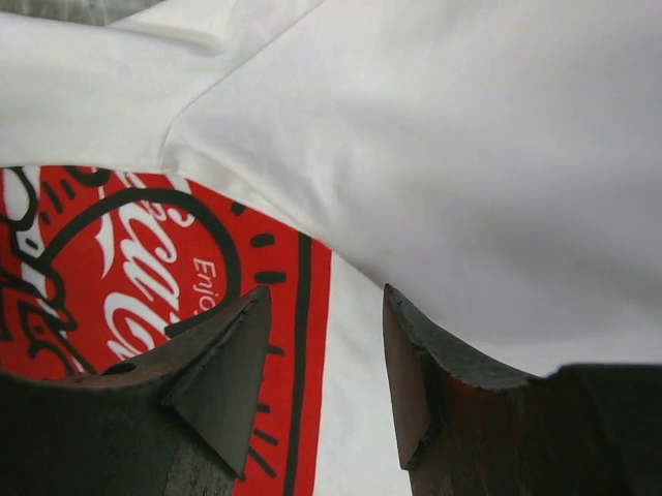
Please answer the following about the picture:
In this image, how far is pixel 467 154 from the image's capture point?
15.7 centimetres

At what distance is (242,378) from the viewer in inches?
4.26

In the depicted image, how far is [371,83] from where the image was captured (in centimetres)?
15.9

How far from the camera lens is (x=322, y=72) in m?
0.163

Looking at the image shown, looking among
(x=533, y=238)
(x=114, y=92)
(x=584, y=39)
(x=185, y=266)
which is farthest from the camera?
(x=185, y=266)

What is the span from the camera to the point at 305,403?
21.6 cm

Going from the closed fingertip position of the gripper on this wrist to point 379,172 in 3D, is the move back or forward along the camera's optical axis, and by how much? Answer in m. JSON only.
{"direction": "forward", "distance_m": 0.020}

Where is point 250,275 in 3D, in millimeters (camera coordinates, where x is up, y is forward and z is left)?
(-14, 198, 43)

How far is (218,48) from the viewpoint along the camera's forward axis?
0.172m

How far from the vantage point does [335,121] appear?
0.550 feet

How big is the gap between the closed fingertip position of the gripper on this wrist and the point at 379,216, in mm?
46

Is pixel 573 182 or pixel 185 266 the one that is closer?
pixel 573 182

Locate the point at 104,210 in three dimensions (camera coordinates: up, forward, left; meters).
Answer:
(0.019, 0.214, 0.125)

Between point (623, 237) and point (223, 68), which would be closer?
point (623, 237)

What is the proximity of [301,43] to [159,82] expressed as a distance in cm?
6.5

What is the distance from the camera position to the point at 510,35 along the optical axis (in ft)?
0.463

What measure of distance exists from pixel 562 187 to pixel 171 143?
16.8cm

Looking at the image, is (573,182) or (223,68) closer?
(573,182)

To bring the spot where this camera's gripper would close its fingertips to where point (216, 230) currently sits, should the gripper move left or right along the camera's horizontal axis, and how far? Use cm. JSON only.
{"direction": "left", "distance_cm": 5.4}

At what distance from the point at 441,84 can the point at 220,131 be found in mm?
97

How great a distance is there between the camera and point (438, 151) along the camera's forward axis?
16.0cm

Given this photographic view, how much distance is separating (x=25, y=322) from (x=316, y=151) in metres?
0.233

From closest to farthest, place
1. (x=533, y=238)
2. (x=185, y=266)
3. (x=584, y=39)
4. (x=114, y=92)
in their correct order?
(x=584, y=39), (x=533, y=238), (x=114, y=92), (x=185, y=266)

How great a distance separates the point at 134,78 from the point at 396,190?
0.123m

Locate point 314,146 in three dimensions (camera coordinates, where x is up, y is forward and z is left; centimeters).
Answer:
(4.3, 17.3, 1.0)

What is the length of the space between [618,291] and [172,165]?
0.201 m

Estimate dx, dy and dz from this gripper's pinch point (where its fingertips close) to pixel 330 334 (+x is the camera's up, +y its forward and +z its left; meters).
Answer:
(-0.025, 0.050, -0.001)
